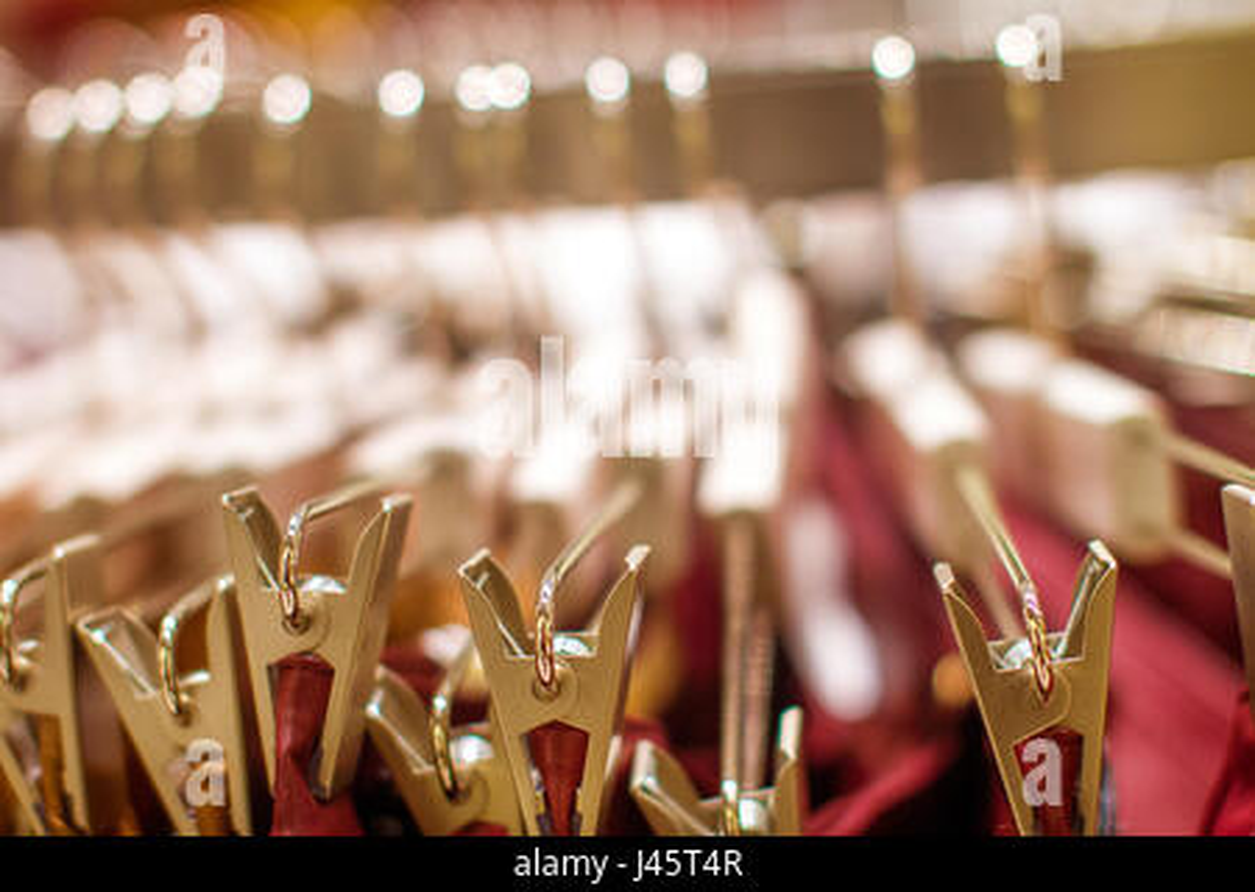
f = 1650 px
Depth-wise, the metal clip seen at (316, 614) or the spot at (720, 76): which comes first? The metal clip seen at (316, 614).
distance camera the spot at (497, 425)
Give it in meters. 0.375 m.
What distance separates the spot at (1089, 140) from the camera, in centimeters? 37.2 cm.
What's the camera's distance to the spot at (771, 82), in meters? 0.373 m.
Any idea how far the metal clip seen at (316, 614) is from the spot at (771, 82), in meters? 0.170 m.
